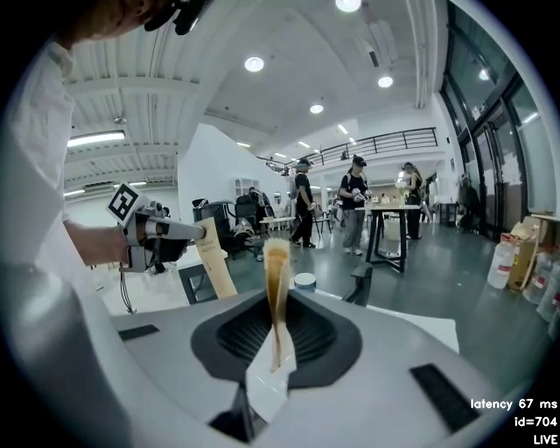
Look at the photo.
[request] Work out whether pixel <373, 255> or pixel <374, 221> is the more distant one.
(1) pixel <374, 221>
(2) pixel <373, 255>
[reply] (2)
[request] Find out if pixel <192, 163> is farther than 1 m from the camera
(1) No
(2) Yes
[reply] (2)
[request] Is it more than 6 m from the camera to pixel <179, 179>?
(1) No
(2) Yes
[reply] (1)
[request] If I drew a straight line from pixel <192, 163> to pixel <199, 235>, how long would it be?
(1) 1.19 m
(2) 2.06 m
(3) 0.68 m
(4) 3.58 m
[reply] (4)
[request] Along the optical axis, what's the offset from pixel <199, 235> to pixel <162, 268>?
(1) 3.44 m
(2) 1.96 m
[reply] (2)
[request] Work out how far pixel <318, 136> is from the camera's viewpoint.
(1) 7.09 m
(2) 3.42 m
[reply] (1)
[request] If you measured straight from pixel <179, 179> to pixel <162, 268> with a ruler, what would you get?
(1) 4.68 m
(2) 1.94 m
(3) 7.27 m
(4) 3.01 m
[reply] (2)
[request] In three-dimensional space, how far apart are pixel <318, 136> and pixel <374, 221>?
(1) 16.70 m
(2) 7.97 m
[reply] (2)
